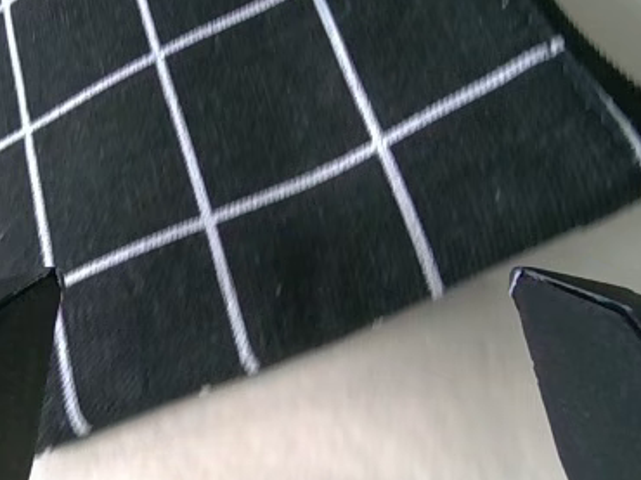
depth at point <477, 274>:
11 cm
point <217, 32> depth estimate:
14 cm
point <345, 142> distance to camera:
13 cm
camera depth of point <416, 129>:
12 cm
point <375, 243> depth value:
12 cm
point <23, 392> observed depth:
8 cm
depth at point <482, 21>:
13 cm
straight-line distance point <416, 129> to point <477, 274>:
3 cm
